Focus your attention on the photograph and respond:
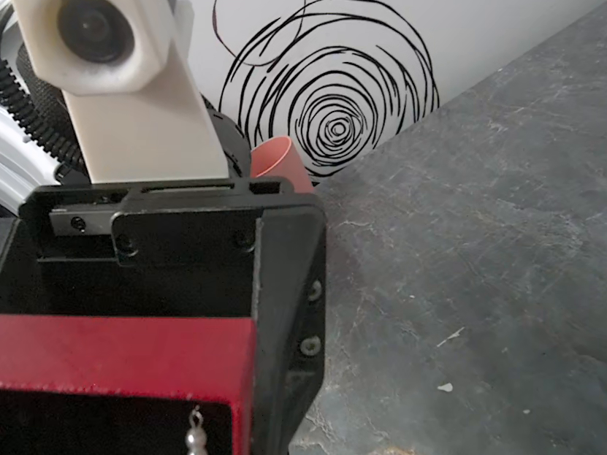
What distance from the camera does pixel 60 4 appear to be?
11.6cm

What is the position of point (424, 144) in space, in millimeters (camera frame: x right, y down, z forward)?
(143, -93, 635)

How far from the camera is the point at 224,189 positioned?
16.7 centimetres

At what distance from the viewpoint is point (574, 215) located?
44.6cm

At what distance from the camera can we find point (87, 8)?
0.12 m

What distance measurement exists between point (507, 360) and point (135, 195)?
31.3cm

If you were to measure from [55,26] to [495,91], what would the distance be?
0.61 meters

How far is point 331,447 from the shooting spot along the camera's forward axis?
388 mm

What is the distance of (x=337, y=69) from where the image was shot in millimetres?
708

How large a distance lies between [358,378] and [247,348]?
0.35 metres

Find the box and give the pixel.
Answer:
(44,364)

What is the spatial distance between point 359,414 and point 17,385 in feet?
1.17

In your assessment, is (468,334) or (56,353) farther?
(468,334)

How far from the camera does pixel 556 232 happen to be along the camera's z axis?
17.39 inches

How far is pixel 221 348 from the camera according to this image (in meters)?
0.09

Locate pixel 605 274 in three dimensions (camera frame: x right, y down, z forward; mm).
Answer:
(218, 34, 393)

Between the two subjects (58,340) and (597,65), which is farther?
(597,65)

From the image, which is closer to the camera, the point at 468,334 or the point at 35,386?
the point at 35,386
